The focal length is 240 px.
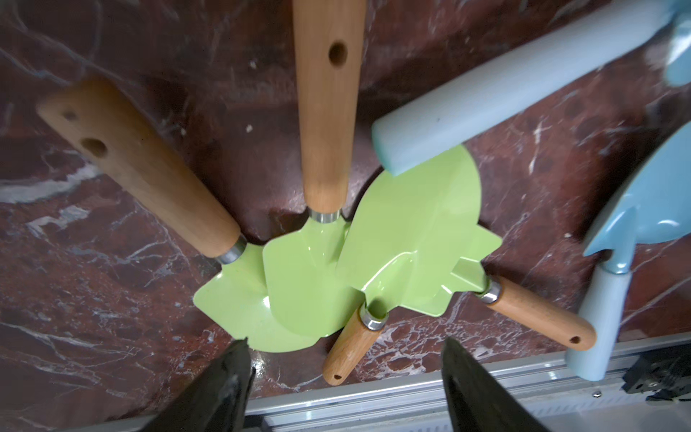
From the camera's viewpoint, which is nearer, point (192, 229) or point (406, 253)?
point (192, 229)

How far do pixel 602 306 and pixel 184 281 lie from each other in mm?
300

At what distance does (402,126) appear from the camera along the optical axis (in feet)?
0.332

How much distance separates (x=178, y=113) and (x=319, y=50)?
7.5 centimetres

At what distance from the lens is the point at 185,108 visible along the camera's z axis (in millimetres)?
110

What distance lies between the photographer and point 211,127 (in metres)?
0.115

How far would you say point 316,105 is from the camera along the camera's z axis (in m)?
0.089

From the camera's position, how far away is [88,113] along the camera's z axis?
0.078 metres

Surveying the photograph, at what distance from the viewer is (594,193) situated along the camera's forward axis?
5.95 inches

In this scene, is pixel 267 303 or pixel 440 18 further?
pixel 267 303

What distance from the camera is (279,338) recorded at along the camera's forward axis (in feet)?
0.589

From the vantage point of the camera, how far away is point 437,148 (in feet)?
0.343

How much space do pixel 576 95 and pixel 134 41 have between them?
201 mm

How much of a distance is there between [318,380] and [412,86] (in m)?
0.245

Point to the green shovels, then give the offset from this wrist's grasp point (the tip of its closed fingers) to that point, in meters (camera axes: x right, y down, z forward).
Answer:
(307,284), offset (-0.024, -0.008, 0.064)

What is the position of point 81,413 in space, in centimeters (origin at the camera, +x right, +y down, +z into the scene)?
(-25.1, 17.7, 23.0)

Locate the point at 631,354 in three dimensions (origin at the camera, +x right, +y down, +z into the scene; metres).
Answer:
(0.304, 0.138, 0.256)

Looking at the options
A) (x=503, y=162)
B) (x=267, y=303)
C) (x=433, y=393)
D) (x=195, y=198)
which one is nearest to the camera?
(x=195, y=198)
